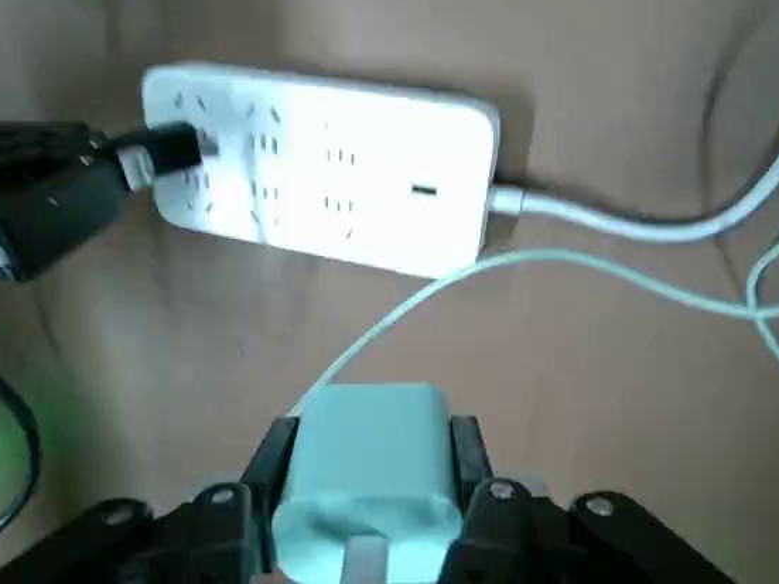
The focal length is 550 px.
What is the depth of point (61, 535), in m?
0.096
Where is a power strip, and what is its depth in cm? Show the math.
Position in the image: (371, 174)
Edge pixels: (299, 250), (326, 79)
Size in the image = √((326 − 299)² + (250 − 79)²) = 173 px
True size ≈ 8.9 cm
Depth = focal length × true size / size in the image = 550 × 8.9 / 173 = 28.3 cm
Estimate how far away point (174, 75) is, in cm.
27.4
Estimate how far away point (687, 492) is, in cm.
33.1
